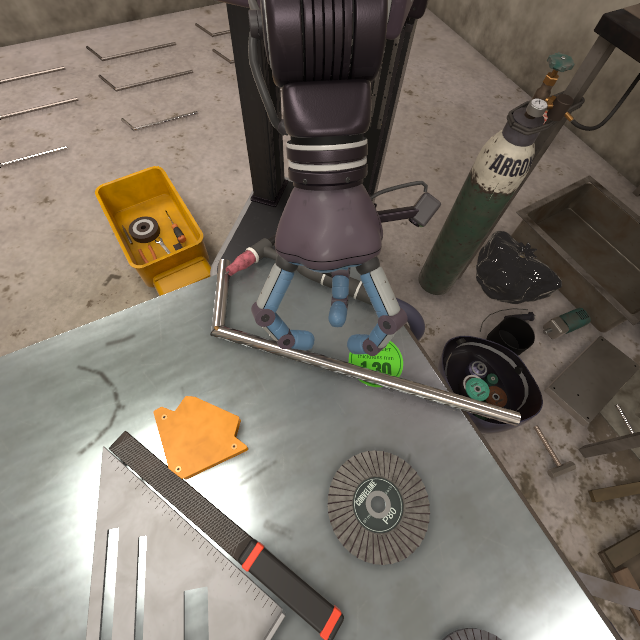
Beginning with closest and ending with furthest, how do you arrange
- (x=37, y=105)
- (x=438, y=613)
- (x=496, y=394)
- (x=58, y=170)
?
(x=438, y=613) → (x=496, y=394) → (x=58, y=170) → (x=37, y=105)

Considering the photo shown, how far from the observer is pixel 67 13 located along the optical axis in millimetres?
2204

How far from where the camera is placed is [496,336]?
139.1 centimetres

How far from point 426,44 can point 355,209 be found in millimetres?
2764

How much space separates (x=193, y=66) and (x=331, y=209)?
2.46 meters

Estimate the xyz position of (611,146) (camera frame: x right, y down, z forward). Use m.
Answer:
(1.470, -0.875, 1.932)

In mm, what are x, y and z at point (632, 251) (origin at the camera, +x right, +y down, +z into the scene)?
(1349, -296, 1654)

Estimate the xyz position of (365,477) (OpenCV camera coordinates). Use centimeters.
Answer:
(4.8, 16.7, 40.6)

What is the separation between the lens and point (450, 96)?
7.125 feet

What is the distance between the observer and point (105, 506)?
0.39 meters

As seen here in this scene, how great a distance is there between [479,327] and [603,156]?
130.6 cm

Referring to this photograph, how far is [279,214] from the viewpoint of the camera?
139.3 centimetres

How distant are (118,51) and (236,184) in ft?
4.21

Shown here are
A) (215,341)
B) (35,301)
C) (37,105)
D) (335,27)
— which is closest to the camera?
(335,27)

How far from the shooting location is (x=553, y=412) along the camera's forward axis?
1.36 metres

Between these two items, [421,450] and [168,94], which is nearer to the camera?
[421,450]

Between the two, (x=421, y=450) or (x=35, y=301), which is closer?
(x=421, y=450)

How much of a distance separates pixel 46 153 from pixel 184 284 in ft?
3.58

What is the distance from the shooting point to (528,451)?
129.6 centimetres

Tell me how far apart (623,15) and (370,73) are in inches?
34.83

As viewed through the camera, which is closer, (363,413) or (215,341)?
(363,413)

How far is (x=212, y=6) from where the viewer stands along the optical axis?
2492 mm

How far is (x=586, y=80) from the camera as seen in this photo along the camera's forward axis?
864 mm
